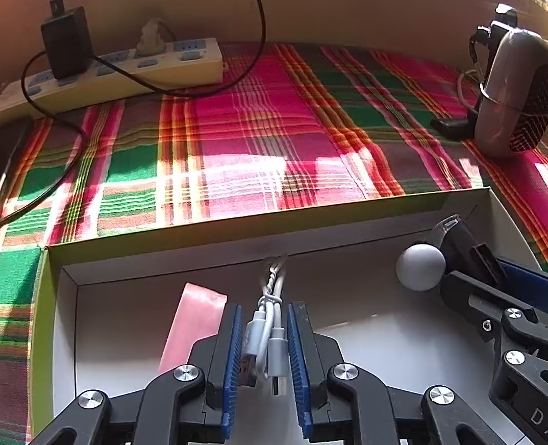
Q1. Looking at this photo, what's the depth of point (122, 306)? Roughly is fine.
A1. 132 mm

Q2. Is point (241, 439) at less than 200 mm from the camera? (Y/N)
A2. Y

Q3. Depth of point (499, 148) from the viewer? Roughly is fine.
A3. 231 mm

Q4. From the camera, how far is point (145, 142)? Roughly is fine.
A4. 210 mm

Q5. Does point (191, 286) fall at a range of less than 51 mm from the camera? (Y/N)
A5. N

